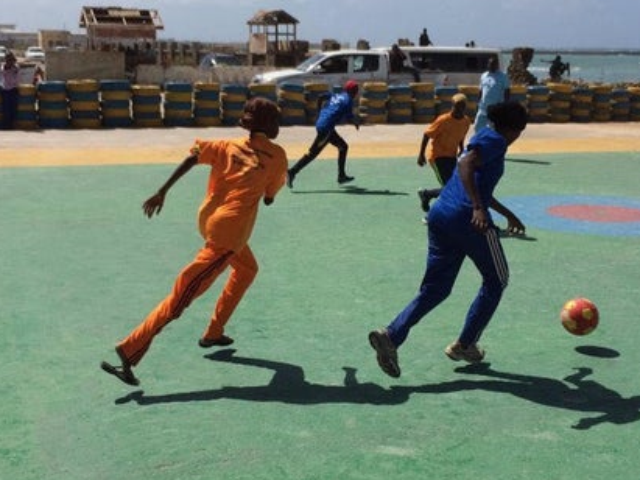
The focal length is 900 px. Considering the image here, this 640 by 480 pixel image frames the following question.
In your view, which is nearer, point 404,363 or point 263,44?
point 404,363

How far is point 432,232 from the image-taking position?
222 inches

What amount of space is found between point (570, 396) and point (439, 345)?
118cm

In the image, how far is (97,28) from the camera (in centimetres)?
5175

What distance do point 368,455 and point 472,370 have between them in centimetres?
152

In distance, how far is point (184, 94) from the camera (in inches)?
867

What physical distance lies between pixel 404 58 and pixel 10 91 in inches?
437

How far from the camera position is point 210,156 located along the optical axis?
559 centimetres

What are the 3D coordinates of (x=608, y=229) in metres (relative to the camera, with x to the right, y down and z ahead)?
(3.38, -0.12, 10.48)

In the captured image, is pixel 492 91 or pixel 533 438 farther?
pixel 492 91

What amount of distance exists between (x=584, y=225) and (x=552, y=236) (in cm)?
87

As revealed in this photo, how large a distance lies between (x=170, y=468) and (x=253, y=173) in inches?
76.5

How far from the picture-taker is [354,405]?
5.25 m

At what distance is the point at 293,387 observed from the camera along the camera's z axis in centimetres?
553

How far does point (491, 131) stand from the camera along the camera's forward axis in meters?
5.56

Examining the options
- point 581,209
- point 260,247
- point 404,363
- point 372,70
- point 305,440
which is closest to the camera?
point 305,440

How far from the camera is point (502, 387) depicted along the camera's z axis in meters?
5.59

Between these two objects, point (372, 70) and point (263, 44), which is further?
point (263, 44)

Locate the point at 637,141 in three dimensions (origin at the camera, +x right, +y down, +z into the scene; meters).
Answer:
(7.48, -2.33, 21.02)

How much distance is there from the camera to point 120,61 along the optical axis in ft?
122

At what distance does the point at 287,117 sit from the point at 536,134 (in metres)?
6.30

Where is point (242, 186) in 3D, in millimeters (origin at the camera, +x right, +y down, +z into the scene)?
(-485, -335, 5589)

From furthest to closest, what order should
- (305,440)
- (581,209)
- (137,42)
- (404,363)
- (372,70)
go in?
(137,42)
(372,70)
(581,209)
(404,363)
(305,440)
